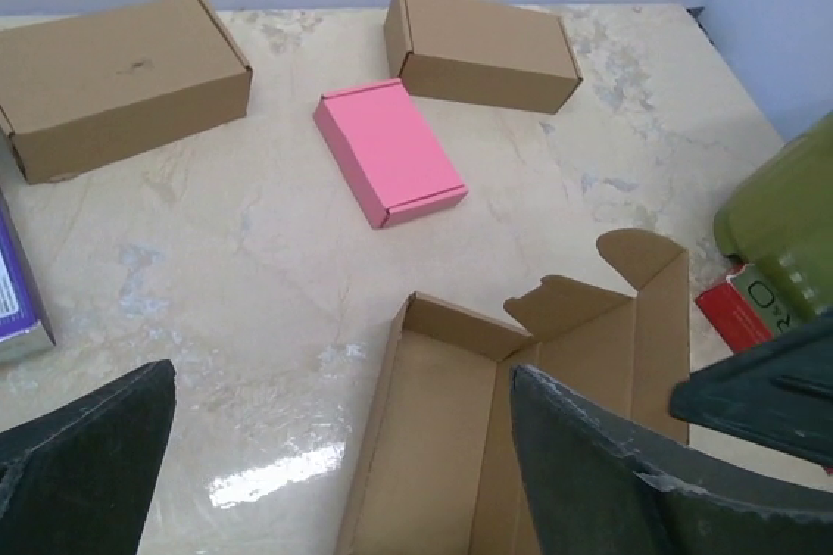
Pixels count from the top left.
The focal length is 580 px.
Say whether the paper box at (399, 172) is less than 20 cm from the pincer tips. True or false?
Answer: False.
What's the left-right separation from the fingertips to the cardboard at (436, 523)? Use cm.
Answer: Right by 5.2 cm.
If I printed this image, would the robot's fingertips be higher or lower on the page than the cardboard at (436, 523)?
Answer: Higher.
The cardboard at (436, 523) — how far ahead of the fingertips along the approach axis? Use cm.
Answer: 5.4 cm.
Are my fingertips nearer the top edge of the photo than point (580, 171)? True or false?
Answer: False.
